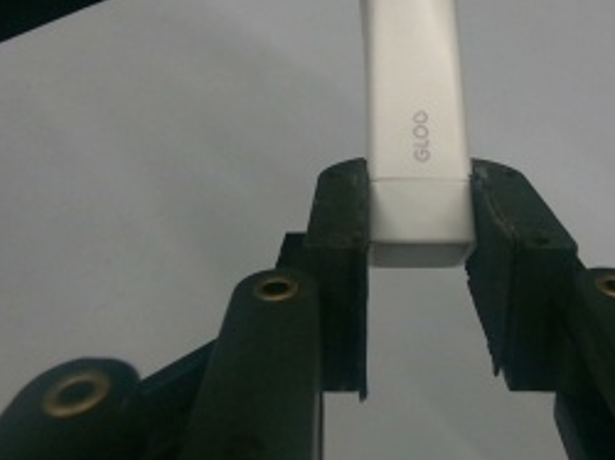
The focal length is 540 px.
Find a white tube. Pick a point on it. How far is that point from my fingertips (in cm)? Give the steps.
Where the fingertips would meet: pixel (412, 215), depth ≈ 11.2 cm
White tube: pixel (414, 75), depth ≈ 9.2 cm
Forward = object depth - fingertip depth = 9.2 - 11.2 = -2.0 cm
Right of the fingertips ≈ -0.1 cm
Down from the fingertips ≈ -2.6 cm
Straight-line distance = √(forward² + right² + down²) = √((-2.0)² + (-0.1)² + (-2.6)²) = 3.3 cm
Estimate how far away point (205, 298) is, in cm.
19.8
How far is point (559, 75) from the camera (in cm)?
28.9
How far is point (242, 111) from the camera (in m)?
0.268
